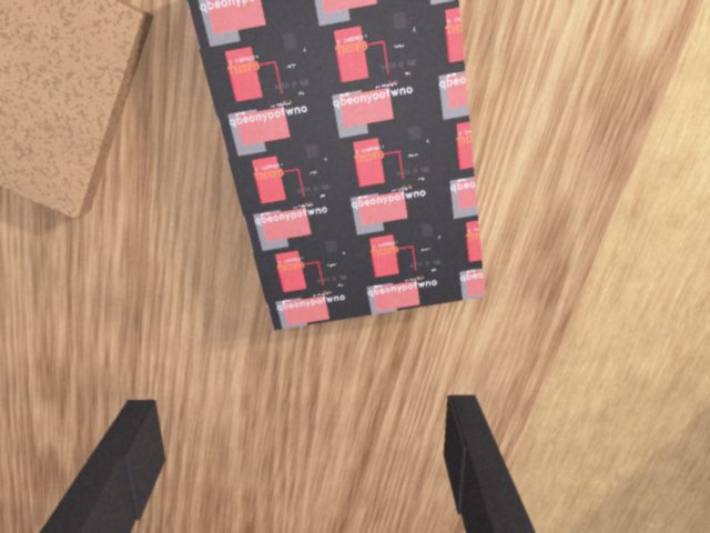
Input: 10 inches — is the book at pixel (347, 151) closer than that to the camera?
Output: No.
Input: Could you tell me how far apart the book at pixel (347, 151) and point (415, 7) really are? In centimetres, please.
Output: Close to 9 centimetres.
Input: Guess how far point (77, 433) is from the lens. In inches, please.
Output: 19 inches from the camera.
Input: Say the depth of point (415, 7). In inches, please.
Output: Depth: 13 inches.
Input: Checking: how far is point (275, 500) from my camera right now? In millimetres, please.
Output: Roughly 518 millimetres.
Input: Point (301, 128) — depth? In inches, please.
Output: About 14 inches.
